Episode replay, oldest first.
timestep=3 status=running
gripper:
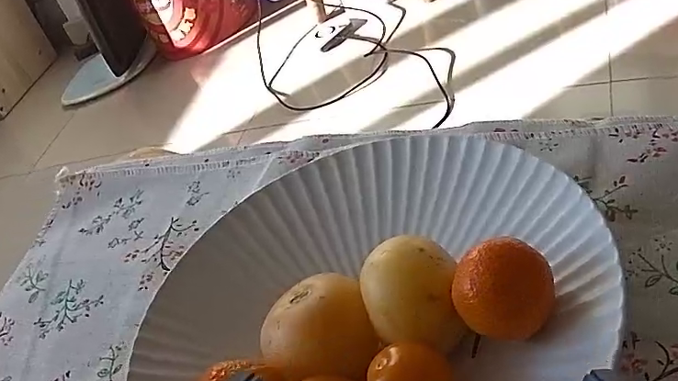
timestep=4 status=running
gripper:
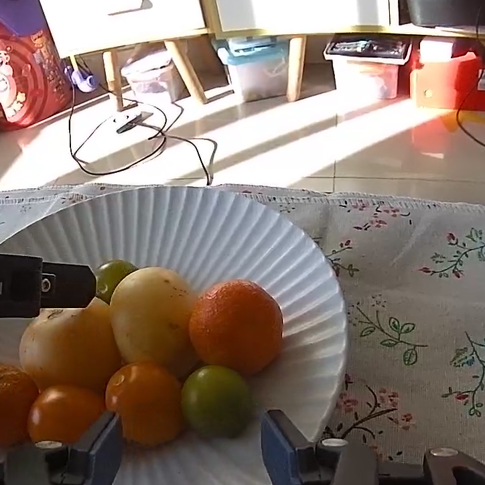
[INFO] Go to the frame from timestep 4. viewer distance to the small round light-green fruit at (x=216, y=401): 178 millimetres
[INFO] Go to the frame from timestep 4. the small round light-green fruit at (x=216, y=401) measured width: 27 millimetres
